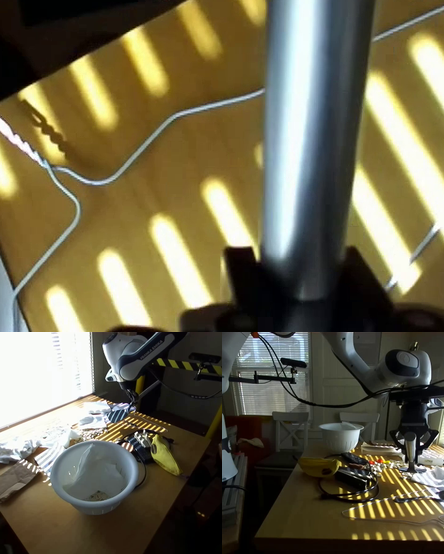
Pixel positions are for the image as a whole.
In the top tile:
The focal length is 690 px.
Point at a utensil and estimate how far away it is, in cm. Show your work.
Pixel: (323, 54)
Opposite edges: (266, 81), (364, 85)
Size in the image = √((364 - 266)² + (85 - 81)²) = 98 px
True size ≈ 1.7 cm
Distance from the camera = focal length × true size / size in the image = 690 × 1.7 / 98 = 12.0 cm
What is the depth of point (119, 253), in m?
0.309
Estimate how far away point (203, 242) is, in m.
0.306
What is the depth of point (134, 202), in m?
0.312
